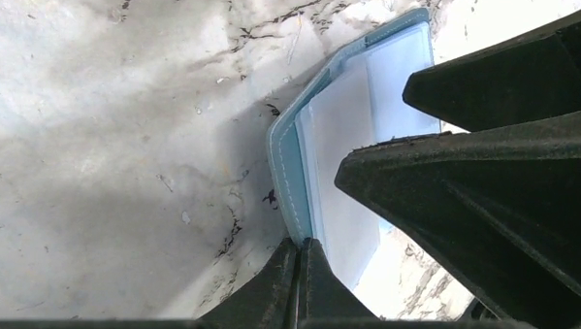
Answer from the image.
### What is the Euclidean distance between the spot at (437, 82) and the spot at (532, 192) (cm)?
approximately 8.4 cm

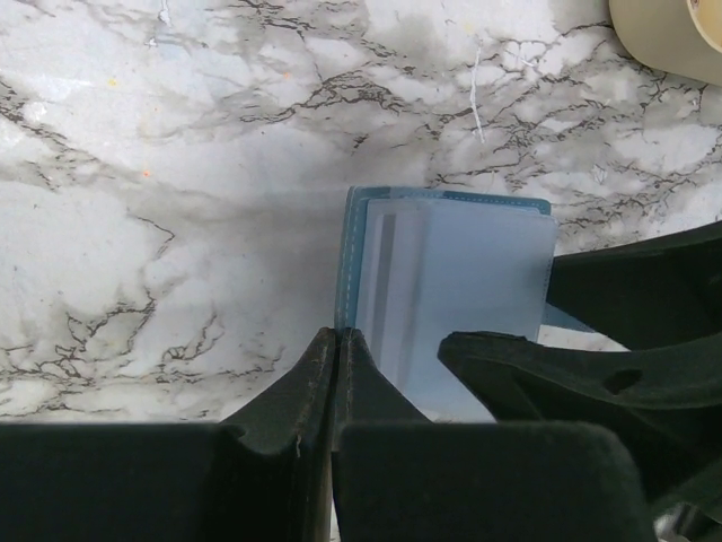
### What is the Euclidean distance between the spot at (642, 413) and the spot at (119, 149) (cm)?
approximately 18.1 cm

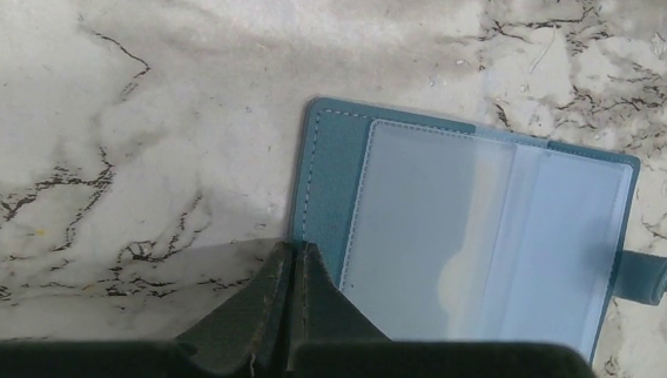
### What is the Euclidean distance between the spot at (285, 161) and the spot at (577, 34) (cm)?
approximately 12.5 cm

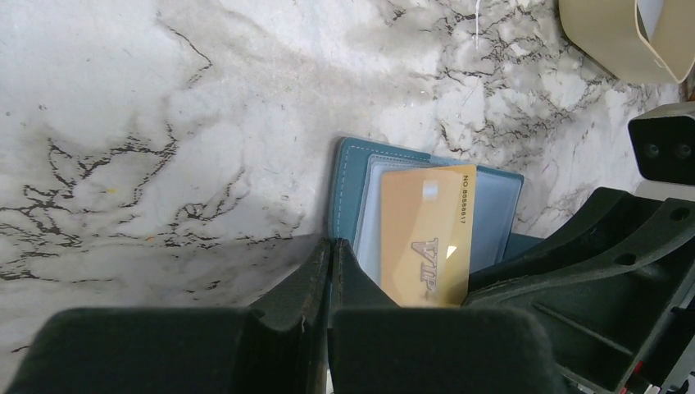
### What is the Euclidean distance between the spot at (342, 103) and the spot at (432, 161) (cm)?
approximately 6.4 cm

